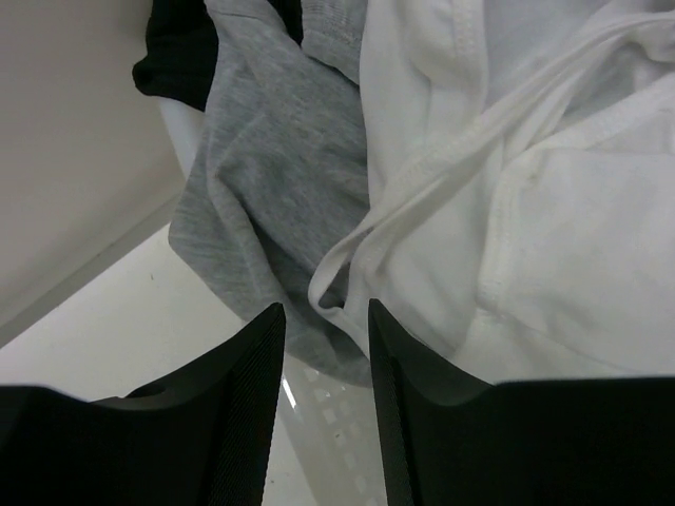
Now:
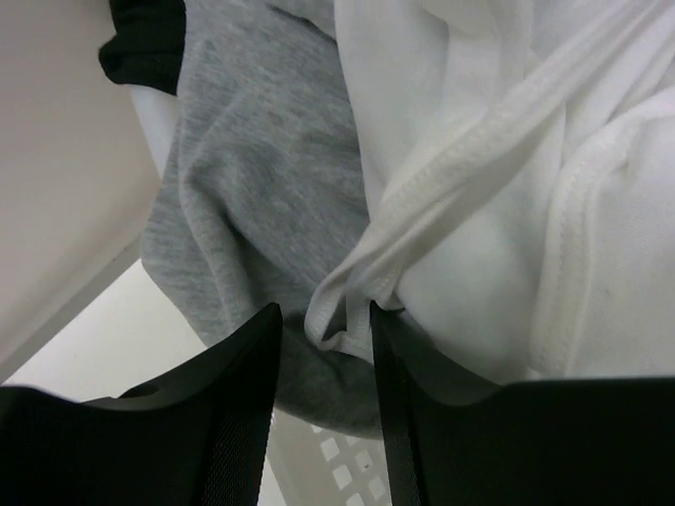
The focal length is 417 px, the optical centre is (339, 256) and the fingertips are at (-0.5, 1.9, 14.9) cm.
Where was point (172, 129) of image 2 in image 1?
[198, 136]
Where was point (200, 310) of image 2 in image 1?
[226, 274]
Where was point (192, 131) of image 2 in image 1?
[219, 139]
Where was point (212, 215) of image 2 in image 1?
[237, 203]
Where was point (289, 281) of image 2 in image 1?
[291, 261]
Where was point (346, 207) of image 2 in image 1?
[348, 201]
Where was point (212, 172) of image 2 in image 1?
[235, 172]
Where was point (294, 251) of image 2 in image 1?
[297, 237]
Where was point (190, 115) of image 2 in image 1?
[218, 126]
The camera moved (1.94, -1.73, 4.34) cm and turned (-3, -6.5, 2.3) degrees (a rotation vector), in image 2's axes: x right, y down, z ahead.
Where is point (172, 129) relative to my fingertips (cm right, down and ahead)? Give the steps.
Match in image 1: (198, 136)
Lens distortion: small
With the camera's turn undone = (198, 136) rotated by (3, 6.5, -2.3) degrees = (242, 121)
Shift in x = 242 − 172 = 70 px
Pixels from centre = 242 − 339 = -97 px
Depth = (focal length × move right − pixels from centre × move ahead) ÷ shift = (417 × 1.94 − (-97) × 4.34) ÷ 70 = (808.98 − (-420.98)) ÷ 70 = 1229.96 ÷ 70 = 17.6 cm
Right of the camera = (x − centre x) × depth ÷ focal length = (172 − 339) × 17.6 ÷ 417 = -7.0 cm
Down from the camera = (y − centre y) × depth ÷ focal length = (129 − 256) × 17.6 ÷ 417 = -5.4 cm
Offset = (right, down, depth) − fingertips = (-7.0, -5.4, 17.6) − (-0.5, 1.9, 14.9) = (-6.5, -7.3, 2.7) cm
Between the fingers? no
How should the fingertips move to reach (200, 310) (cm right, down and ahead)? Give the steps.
Match in image 1: (226, 274)
Lens distortion: small
With the camera's turn undone = (226, 274) rotated by (3, 6.5, -2.3) degrees = (276, 255)
Shift in x = 276 − 200 = 76 px
Pixels from centre = 276 − 339 = -63 px
Depth = (focal length × move right − pixels from centre × move ahead) ÷ shift = (417 × 1.94 − (-63) × 4.34) ÷ 76 = (808.98 − (-273.42)) ÷ 76 = 1082.4 ÷ 76 = 14.2 cm
Right of the camera = (x − centre x) × depth ÷ focal length = (200 − 339) × 14.2 ÷ 417 = -4.7 cm
Down from the camera = (y − centre y) × depth ÷ focal length = (310 − 256) × 14.2 ÷ 417 = 1.8 cm
Offset = (right, down, depth) − fingertips = (-4.7, 1.8, 14.2) − (-0.5, 1.9, 14.9) = (-4.2, -0.1, -0.7) cm
Between the fingers? maybe
